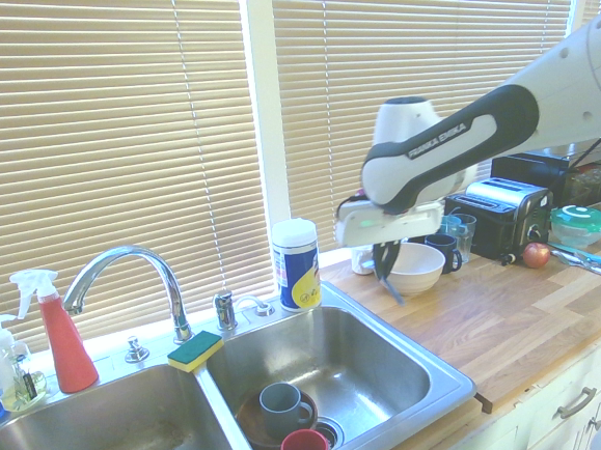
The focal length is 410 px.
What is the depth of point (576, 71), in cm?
37.3
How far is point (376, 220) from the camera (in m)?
0.727
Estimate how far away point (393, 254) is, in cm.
79.0
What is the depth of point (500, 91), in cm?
41.1
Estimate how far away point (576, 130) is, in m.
0.398
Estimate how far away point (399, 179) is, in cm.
52.6
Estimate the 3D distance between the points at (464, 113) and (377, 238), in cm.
33.7
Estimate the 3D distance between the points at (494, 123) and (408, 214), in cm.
32.9
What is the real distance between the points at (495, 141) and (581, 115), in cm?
7.7
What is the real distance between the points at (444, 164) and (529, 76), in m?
0.118
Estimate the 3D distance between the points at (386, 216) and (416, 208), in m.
0.054
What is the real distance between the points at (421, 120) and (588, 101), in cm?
25.1
